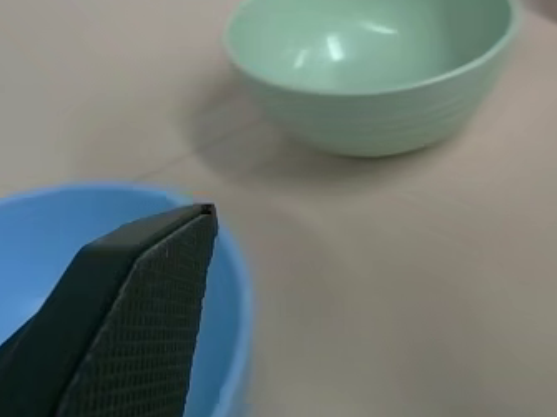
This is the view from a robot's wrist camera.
Can you see whether the spot at 421,166 or the spot at 77,309 is farther from the camera?
A: the spot at 77,309
B: the spot at 421,166
B
For this image, determine the depth of the spot at 215,122.
A: 35.7 cm
B: 19.4 cm
A
The spot at 354,389 is how far from the camera?
A: 10.2 cm
B: 21.9 cm
B
Along the viewing direction, how far away is the spot at 379,281?
A: 40.4 cm
B: 9.8 cm
C: 15.7 cm
D: 25.2 cm
D
